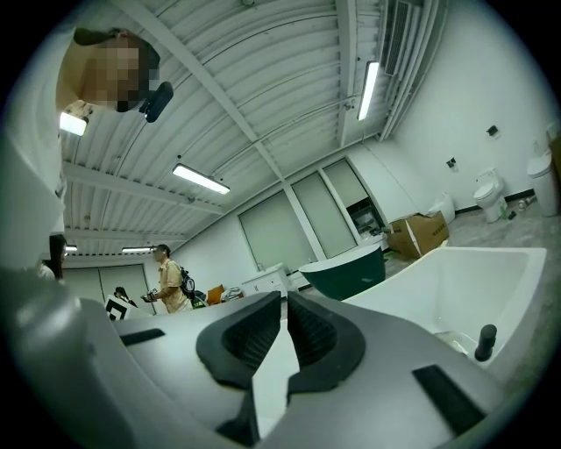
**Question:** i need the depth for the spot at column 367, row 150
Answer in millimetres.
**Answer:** 2812

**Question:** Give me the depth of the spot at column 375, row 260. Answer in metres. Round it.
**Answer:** 1.51

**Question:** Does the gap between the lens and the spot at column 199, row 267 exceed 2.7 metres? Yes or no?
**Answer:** yes

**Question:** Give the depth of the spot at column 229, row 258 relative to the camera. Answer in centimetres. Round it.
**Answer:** 362

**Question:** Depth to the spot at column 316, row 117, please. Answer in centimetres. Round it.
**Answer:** 199

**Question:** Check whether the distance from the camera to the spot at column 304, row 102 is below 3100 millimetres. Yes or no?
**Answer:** yes

